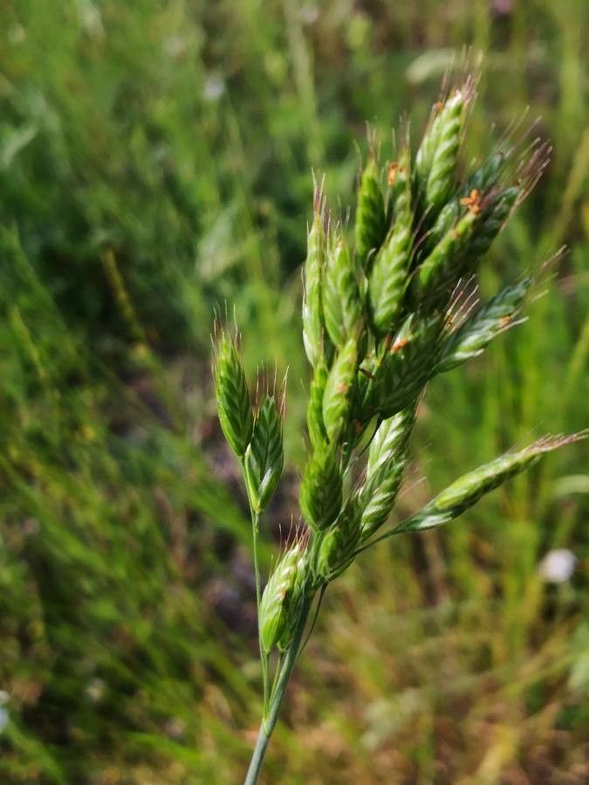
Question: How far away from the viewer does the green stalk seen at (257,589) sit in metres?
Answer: Estimated at 0.131 m.

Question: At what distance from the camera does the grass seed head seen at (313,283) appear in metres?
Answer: Its depth is about 0.136 m.

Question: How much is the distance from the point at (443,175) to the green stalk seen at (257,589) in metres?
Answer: It's about 0.055 m.

